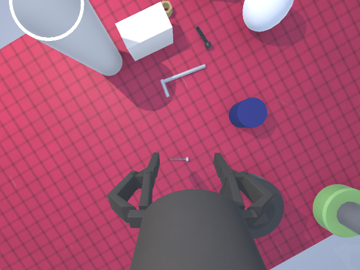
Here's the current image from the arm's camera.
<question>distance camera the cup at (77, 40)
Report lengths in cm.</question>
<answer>around 13.7 cm</answer>
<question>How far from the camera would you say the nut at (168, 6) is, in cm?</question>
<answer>around 22.7 cm</answer>
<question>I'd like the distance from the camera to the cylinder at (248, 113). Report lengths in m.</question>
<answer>around 0.205 m</answer>
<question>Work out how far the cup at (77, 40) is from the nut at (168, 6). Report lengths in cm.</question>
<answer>around 17.4 cm</answer>
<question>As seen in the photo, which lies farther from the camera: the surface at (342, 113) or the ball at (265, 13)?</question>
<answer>the surface at (342, 113)</answer>
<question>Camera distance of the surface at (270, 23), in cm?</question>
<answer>around 19.7 cm</answer>
